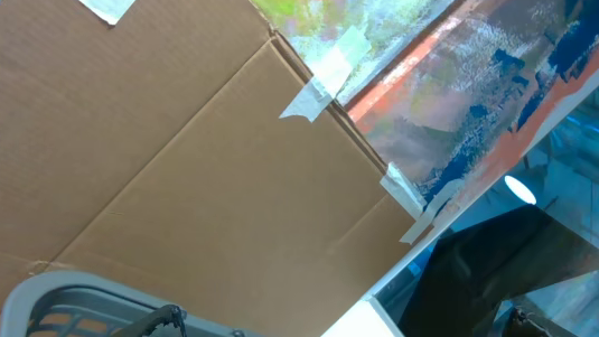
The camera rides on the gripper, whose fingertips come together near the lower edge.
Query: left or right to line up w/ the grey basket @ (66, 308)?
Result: left
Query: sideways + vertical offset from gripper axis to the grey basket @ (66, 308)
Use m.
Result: 0.270 m to the left / 0.181 m down
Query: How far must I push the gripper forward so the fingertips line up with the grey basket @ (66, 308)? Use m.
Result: about 0.198 m
